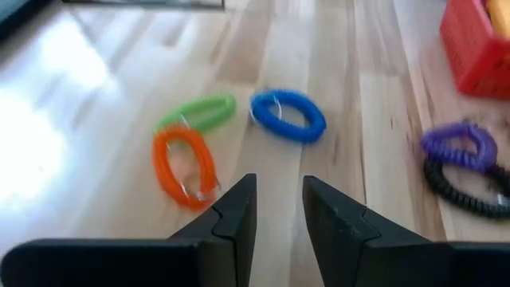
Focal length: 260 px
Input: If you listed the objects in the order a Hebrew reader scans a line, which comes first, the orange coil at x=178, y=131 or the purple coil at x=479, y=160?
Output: The purple coil.
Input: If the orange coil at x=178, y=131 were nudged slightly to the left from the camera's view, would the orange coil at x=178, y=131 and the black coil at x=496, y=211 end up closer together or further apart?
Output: Further apart.
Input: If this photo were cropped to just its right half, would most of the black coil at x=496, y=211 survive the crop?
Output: Yes.
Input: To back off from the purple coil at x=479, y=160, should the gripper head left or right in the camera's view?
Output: Left.
